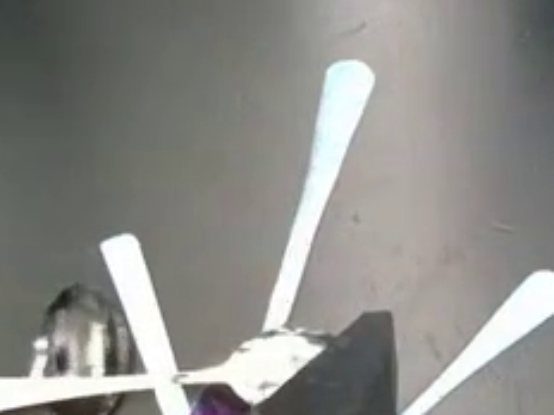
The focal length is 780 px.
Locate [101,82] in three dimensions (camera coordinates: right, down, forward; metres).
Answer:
(-0.074, -0.054, 0.359)

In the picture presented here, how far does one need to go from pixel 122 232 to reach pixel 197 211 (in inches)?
1.20

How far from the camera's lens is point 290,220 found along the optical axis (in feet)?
1.096

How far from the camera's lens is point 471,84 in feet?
1.166

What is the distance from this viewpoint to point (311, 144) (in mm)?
346

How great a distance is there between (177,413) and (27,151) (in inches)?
5.07

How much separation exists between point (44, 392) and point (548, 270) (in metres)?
0.205

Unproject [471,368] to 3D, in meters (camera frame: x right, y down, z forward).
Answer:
(0.080, 0.066, 0.309)

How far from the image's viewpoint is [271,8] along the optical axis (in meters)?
0.371

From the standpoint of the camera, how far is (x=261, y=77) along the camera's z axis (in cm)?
35.8

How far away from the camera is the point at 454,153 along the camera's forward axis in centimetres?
34.3

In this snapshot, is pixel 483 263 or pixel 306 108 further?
pixel 306 108

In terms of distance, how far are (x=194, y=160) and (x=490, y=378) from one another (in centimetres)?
15.5

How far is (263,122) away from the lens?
0.351 meters

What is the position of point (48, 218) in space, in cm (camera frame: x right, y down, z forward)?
(-9.0, 0.5, 33.8)

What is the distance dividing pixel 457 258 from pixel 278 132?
96 millimetres

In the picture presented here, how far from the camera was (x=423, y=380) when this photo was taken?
309 mm

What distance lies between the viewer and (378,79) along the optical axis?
14.05 inches

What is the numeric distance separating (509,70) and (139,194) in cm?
17.7
